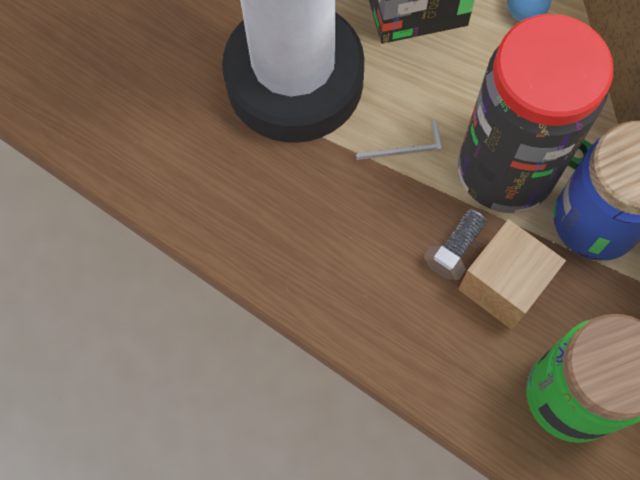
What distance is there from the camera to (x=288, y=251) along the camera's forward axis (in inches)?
24.69

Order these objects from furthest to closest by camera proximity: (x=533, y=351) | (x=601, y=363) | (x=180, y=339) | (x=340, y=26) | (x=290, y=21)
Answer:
(x=180, y=339), (x=340, y=26), (x=533, y=351), (x=290, y=21), (x=601, y=363)

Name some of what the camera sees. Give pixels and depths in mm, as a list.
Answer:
- cube (510,274): 572 mm
- jar (589,380): 488 mm

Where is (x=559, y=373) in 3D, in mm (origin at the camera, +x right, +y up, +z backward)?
(136, -76, -508)

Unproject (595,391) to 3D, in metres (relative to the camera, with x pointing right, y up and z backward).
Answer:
(0.150, -0.083, -0.486)

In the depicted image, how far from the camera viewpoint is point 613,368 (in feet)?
1.61

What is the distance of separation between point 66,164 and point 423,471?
2.475ft

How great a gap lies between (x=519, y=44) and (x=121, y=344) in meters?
0.91

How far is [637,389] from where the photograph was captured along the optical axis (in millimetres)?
486

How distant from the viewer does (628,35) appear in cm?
61.4

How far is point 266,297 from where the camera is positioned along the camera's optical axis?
61.6cm

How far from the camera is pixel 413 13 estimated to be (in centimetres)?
64.8

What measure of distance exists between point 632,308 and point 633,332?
121 mm

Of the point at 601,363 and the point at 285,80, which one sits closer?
the point at 601,363

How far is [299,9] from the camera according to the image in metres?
0.53

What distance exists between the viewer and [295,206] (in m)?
0.64

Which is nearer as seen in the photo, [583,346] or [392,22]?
[583,346]

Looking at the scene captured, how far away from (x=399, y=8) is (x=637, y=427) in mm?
330
